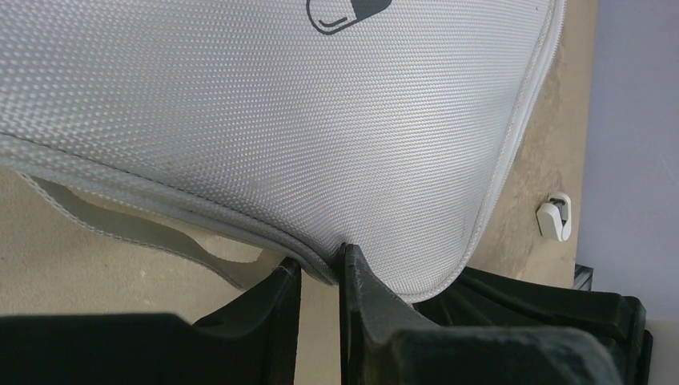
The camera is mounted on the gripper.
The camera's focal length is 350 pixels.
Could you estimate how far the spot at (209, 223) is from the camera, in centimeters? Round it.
About 11 cm.
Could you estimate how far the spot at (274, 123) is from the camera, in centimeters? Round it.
About 12 cm.
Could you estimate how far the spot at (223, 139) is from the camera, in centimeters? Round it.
About 11 cm.
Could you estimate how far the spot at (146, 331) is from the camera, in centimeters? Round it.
About 4 cm.
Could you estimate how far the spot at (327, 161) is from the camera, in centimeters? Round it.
About 13 cm.
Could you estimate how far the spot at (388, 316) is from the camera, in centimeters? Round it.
About 8 cm.
